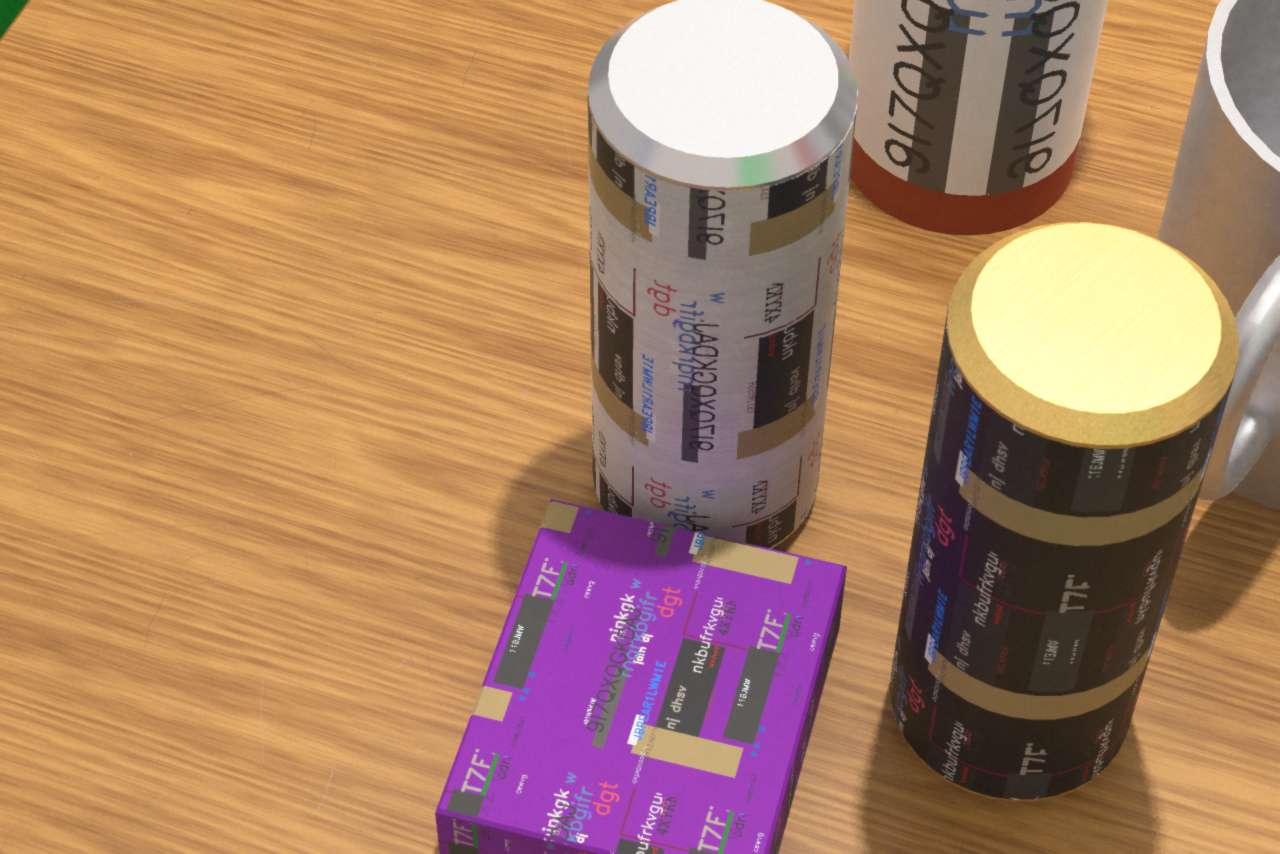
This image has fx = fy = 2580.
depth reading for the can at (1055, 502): 46.9 cm
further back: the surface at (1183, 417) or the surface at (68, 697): the surface at (68, 697)
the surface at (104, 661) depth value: 57.9 cm
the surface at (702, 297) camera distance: 51.7 cm
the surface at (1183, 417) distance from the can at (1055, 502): 2.9 cm
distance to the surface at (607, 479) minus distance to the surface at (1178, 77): -10.8 cm
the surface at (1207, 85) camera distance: 55.4 cm
